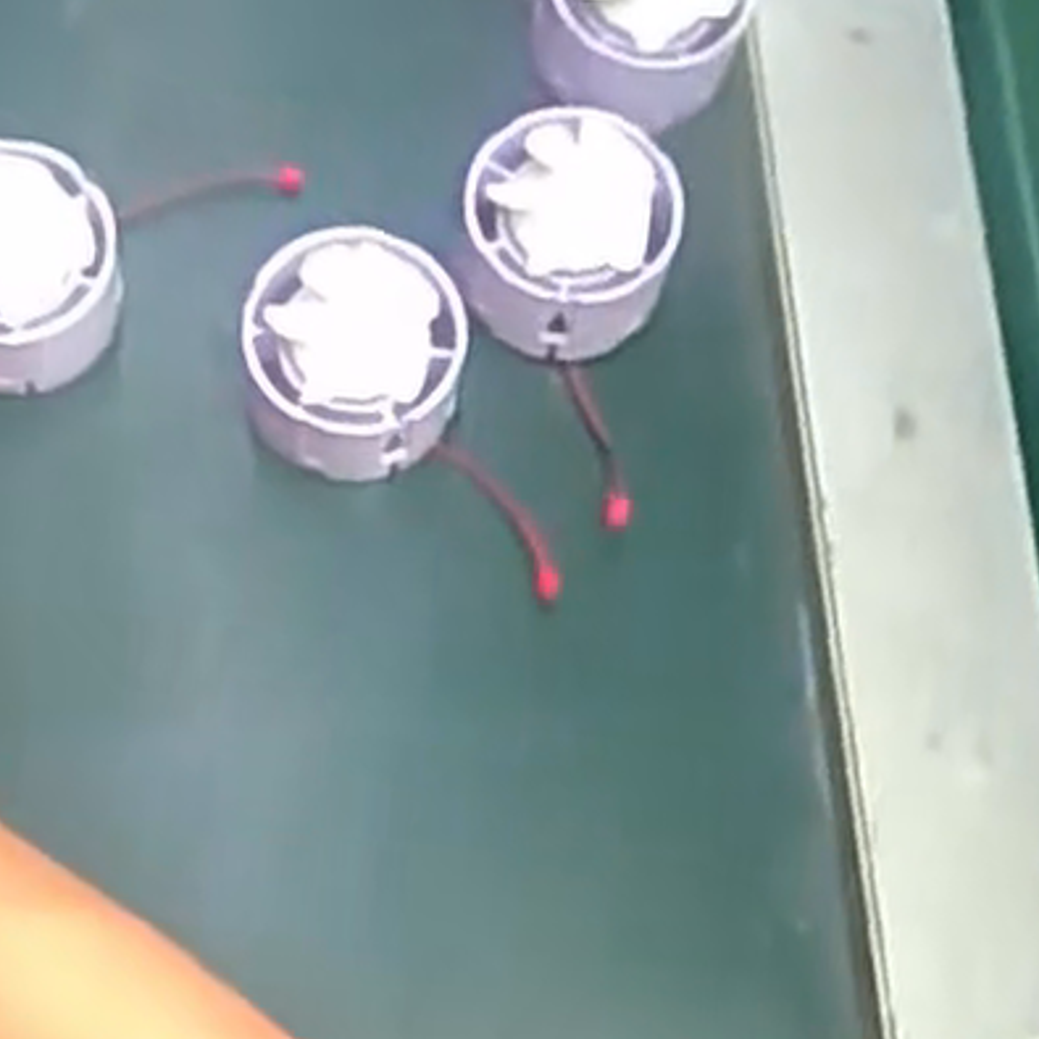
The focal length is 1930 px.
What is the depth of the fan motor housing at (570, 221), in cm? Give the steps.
Opposite edges: (570, 107), (570, 366)
Real size ≈ 5.7 cm
Size in pixels = 366 - 107 = 259 px
Distance = focal length · real size / size in pixels = 1930 · 5.7 / 259 = 42.5 cm
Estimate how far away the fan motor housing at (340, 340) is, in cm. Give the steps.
Opposite edges: (354, 225), (354, 484)
Real size ≈ 5.6 cm
Size in pixels = 484 - 225 = 259 px
Distance = focal length · real size / size in pixels = 1930 · 5.6 / 259 = 41.7 cm
